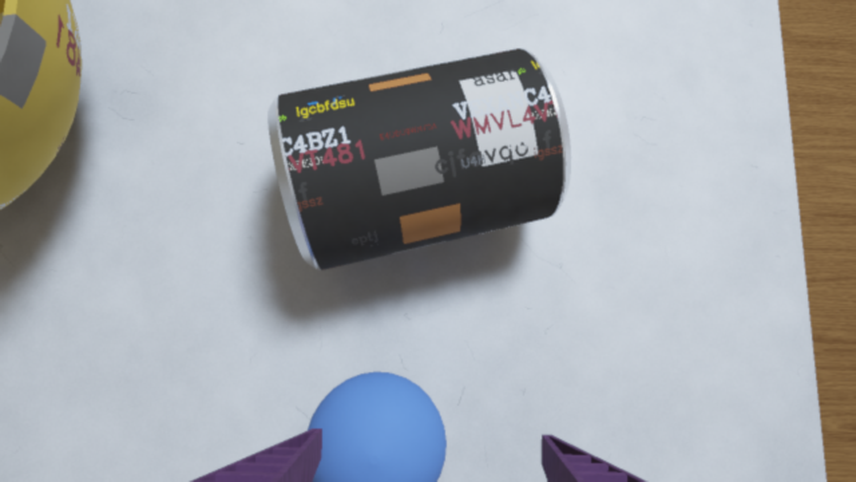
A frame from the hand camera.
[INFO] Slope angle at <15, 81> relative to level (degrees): 89
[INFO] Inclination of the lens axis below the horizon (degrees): 79
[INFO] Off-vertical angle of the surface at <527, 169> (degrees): 54
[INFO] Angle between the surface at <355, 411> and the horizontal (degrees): 38
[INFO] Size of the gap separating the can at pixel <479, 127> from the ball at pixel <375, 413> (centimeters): 4.5
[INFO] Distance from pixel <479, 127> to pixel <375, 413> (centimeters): 11.1
